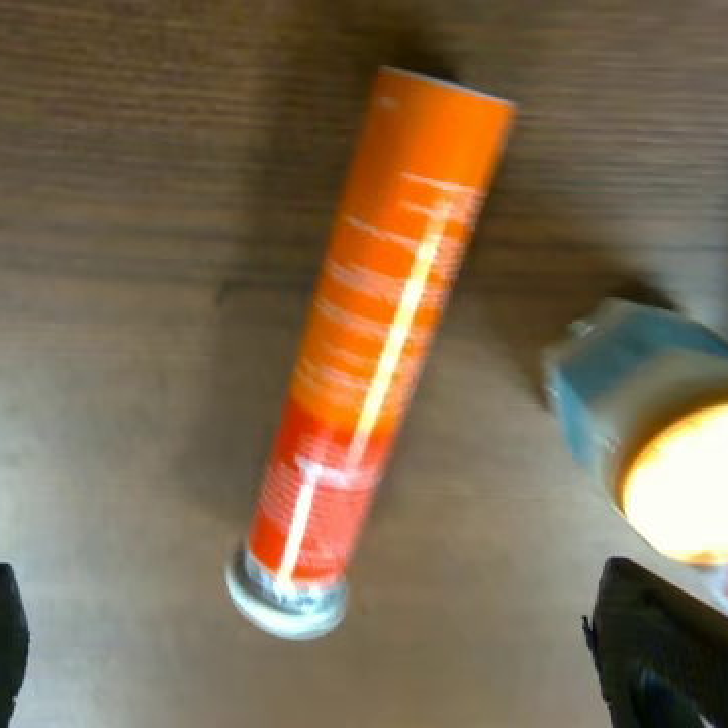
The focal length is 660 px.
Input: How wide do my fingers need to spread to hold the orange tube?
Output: About 3 cm.
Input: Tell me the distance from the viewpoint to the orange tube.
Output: About 12 cm.
